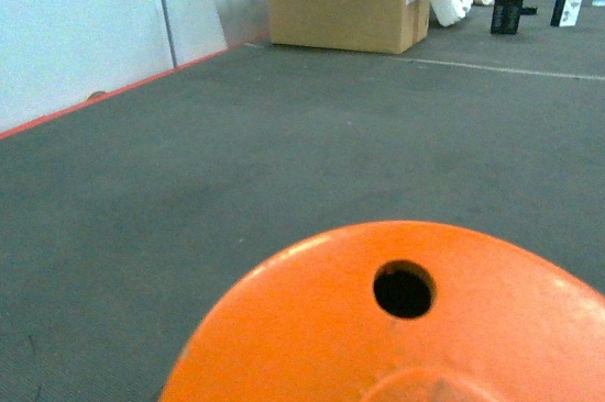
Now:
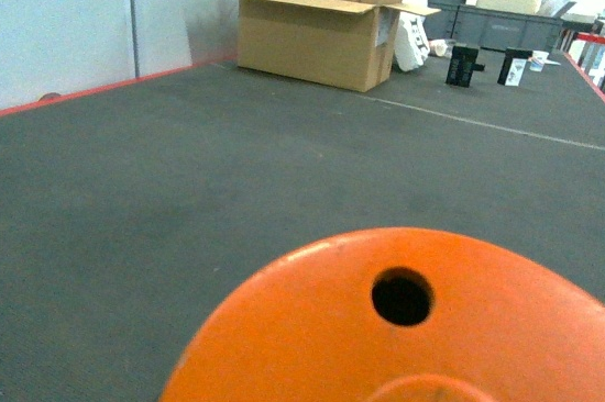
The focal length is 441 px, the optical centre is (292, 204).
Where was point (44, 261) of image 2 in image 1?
[90, 243]
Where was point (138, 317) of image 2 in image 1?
[169, 287]
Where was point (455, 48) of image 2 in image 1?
out of view
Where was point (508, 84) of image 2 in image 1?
[563, 24]
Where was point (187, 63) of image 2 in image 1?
[222, 46]
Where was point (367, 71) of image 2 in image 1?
[401, 32]
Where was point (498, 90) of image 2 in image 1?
[551, 33]
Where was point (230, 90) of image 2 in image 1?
[263, 68]
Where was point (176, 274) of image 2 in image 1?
[205, 246]
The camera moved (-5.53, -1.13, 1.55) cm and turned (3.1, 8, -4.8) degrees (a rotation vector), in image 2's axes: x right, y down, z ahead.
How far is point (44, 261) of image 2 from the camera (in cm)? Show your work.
Match in image 1: (90, 243)
Lens distortion: small
Corrected for the turn = (90, 243) rotated by (-3.1, -8, 4.8) degrees = (5, 250)
Parallax in x = 5 − 44 = -39 px
Pixels from centre = 5 − 292 = -287 px
Depth = (focal length × move right − pixels from centre × move ahead) ÷ parallax = (441 × (-5.53) − (-287) × 1.55) ÷ (-39) = (-2438.73 − (-444.85)) ÷ (-39) = -1993.88 ÷ (-39) = 51.1 cm
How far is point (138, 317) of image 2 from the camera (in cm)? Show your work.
Match in image 1: (169, 287)
Lens distortion: small
Corrected for the turn = (169, 287) rotated by (-3.1, -8, 4.8) degrees = (89, 303)
Parallax in x = 89 − 138 = -49 px
Pixels from centre = 89 − 292 = -203 px
Depth = (focal length × move right − pixels from centre × move ahead) ÷ parallax = (441 × (-5.53) − (-203) × 1.55) ÷ (-49) = (-2438.73 − (-314.65)) ÷ (-49) = -2124.08 ÷ (-49) = 43.3 cm
